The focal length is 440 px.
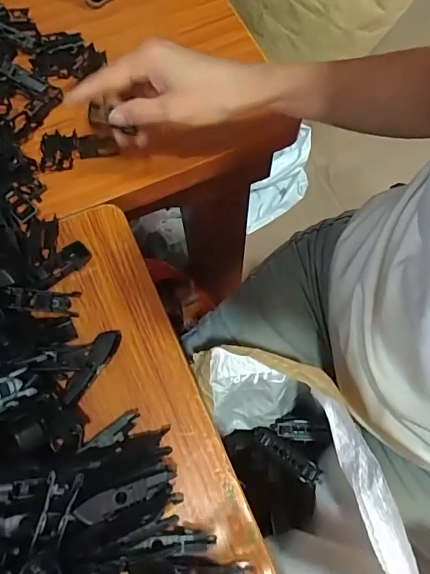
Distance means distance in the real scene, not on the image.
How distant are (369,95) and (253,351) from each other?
0.748 ft

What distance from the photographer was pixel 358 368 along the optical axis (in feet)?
1.171

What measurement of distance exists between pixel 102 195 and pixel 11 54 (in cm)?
20.1

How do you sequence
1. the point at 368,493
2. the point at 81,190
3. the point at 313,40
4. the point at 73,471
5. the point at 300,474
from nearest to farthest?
the point at 73,471, the point at 368,493, the point at 81,190, the point at 300,474, the point at 313,40

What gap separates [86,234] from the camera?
1.281 feet

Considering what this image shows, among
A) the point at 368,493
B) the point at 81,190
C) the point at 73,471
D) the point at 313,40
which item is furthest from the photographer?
the point at 313,40

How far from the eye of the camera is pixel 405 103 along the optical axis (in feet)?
1.186

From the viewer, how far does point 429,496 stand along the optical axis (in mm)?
412

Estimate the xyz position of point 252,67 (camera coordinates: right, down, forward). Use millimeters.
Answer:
(28, -161, 315)

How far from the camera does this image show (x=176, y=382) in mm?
350

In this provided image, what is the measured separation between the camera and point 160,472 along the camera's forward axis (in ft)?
1.009

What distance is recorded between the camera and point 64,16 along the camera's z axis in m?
0.474

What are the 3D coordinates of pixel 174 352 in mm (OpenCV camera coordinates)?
(-31, 50, 358)

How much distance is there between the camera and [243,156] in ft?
1.423

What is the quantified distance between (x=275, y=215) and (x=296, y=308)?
595 millimetres

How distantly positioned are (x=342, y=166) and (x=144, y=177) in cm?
72.3

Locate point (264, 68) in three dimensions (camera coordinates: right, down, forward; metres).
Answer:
(0.037, -0.162, 0.317)

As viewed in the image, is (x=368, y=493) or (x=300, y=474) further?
(x=300, y=474)

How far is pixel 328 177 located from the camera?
1.022 m

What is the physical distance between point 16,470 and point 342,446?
234 millimetres

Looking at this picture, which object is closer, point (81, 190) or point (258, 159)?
point (81, 190)

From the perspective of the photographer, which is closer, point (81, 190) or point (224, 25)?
point (81, 190)

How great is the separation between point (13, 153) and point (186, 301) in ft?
1.659
